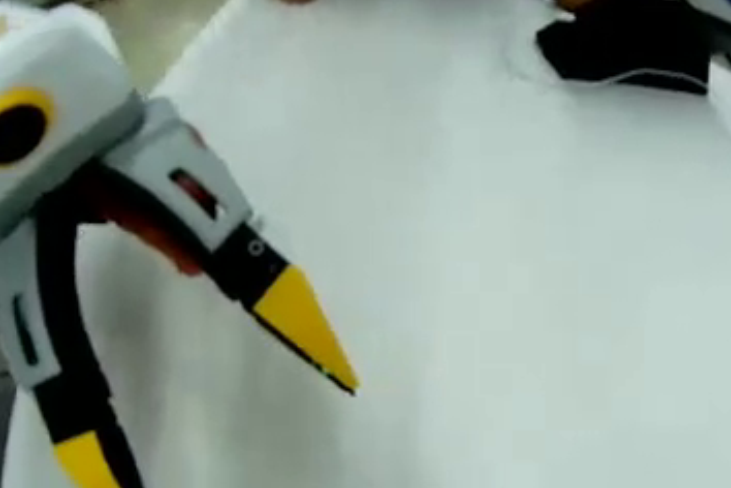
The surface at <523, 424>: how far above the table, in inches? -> 0.0 in.
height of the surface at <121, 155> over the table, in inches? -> 4.6 in.
